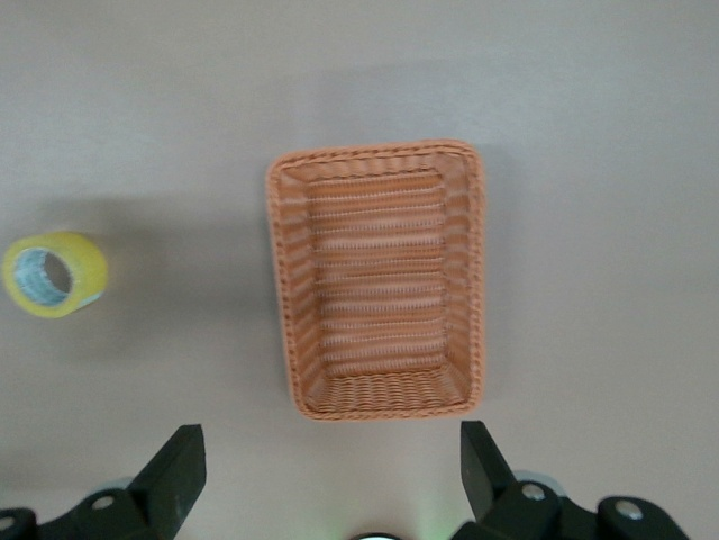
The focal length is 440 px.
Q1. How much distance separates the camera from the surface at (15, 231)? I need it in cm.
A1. The camera is 59.8 cm from the surface at (15, 231).

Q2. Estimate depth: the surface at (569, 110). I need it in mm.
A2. Approximately 515 mm.

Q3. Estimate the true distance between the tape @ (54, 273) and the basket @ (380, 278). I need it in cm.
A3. Looks like 46.0 cm.

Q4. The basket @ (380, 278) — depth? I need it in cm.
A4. Maybe 57.2 cm.

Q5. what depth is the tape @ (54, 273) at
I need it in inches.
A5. 23.9 in.

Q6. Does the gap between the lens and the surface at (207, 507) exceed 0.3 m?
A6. Yes

